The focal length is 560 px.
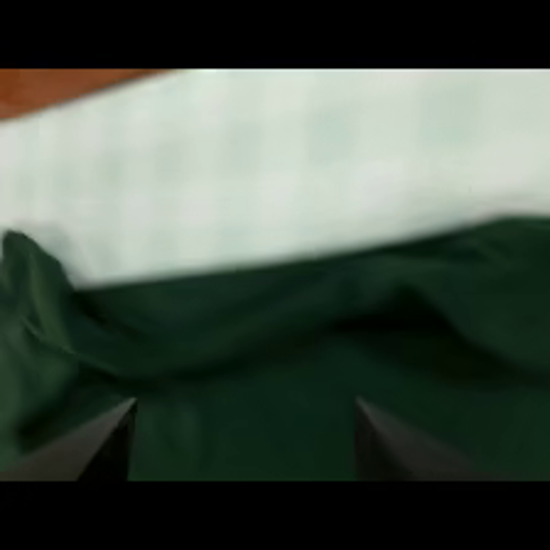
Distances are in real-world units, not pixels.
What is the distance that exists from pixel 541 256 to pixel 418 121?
110 mm

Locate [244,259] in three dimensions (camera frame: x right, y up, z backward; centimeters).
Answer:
(0.4, 3.6, -43.4)

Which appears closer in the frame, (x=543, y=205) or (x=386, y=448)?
(x=386, y=448)

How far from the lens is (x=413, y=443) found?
156mm

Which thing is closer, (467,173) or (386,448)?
(386,448)

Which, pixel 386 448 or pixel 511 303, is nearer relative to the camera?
pixel 386 448

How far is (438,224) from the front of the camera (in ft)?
1.112

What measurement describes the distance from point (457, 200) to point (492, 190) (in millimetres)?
19

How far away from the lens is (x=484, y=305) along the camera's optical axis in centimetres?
31.2

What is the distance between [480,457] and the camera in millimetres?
316

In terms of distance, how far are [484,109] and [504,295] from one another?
0.107 meters

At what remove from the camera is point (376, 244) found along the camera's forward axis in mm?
364

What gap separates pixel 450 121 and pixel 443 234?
0.067 meters

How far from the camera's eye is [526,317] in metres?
0.303

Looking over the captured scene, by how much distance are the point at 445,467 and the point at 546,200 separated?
221 millimetres

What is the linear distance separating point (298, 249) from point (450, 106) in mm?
132

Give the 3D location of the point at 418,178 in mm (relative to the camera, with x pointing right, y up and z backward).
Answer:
(111, 79, -347)

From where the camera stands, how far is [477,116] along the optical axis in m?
0.324

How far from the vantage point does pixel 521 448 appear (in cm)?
30.8

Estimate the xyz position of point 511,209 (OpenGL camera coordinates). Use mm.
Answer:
(152, 53, -314)

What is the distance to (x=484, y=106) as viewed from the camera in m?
0.322
